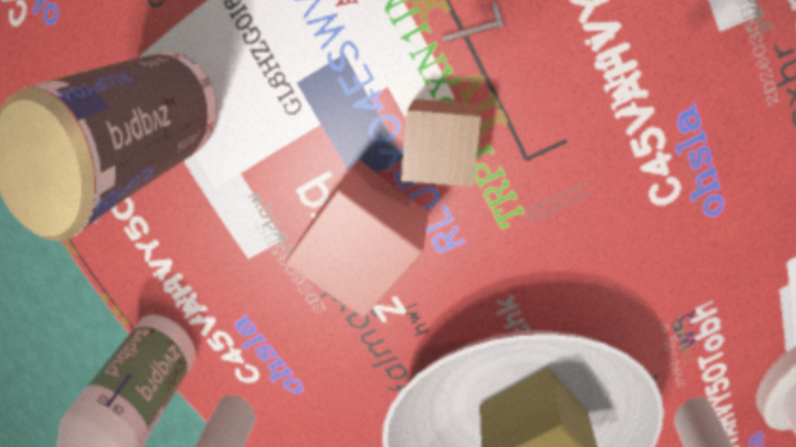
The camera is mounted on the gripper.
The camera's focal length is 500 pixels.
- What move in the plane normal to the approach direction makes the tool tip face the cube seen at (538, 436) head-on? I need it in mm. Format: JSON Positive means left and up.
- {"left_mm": -45, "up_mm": -152}
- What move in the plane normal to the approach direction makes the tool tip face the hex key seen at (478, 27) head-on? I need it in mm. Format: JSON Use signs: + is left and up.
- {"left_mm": -6, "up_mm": 73}
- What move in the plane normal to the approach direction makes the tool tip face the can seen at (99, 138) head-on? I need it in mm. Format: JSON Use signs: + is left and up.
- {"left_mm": 141, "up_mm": 45}
